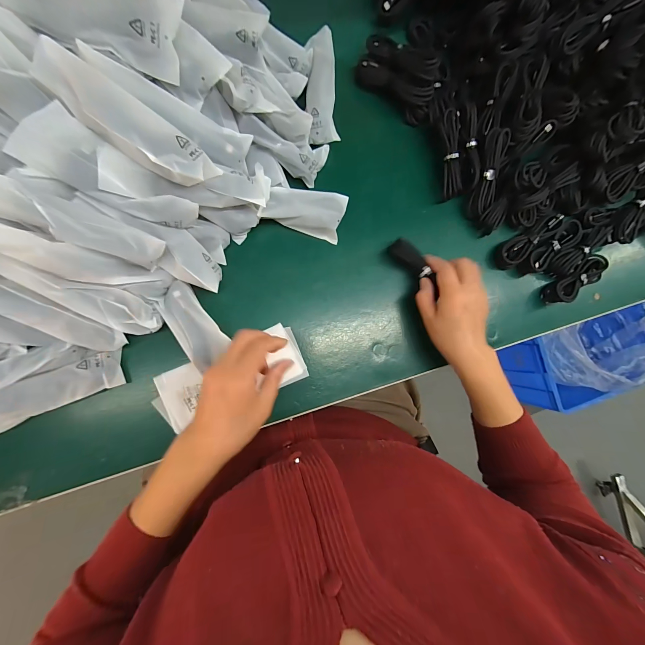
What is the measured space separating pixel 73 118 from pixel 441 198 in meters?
0.427

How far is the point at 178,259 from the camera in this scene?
306 millimetres

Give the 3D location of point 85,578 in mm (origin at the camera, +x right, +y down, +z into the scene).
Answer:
(-206, 222, 246)

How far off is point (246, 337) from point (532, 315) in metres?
0.423

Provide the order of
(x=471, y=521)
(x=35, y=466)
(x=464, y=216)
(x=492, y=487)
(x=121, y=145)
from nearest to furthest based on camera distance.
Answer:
(x=471, y=521), (x=121, y=145), (x=35, y=466), (x=492, y=487), (x=464, y=216)

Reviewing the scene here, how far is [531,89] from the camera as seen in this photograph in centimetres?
38.2

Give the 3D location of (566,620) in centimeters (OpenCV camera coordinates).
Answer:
(13.4, 16.3, 15.5)

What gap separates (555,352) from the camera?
1108mm

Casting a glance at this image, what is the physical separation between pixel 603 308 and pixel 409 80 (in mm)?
446

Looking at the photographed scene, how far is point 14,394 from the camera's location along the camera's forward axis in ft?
0.959

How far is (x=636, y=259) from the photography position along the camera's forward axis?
1.535ft

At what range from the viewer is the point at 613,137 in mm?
373

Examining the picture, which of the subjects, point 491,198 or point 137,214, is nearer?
point 137,214

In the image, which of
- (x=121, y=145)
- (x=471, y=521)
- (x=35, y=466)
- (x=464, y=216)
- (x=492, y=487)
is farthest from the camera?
(x=464, y=216)

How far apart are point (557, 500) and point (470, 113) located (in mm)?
484

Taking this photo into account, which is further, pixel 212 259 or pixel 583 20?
pixel 583 20

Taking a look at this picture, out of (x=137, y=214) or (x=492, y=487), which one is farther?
(x=492, y=487)

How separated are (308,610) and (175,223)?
34.4 cm

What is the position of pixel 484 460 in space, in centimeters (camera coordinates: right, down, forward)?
(21.6, 18.4, 37.7)

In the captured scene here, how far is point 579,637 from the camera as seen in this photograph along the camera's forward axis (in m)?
0.149

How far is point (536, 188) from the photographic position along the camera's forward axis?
391 mm

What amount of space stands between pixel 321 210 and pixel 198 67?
0.188 metres

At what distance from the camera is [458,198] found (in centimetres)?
41.6
